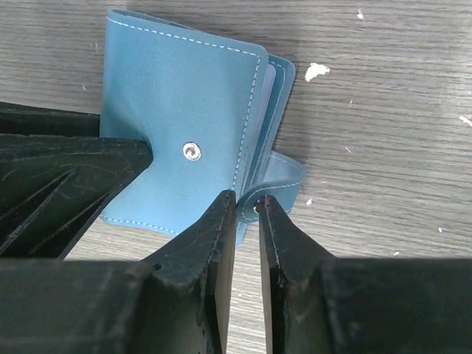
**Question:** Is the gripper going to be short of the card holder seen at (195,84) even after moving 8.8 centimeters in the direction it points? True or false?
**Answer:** false

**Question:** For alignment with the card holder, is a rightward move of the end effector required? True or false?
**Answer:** false

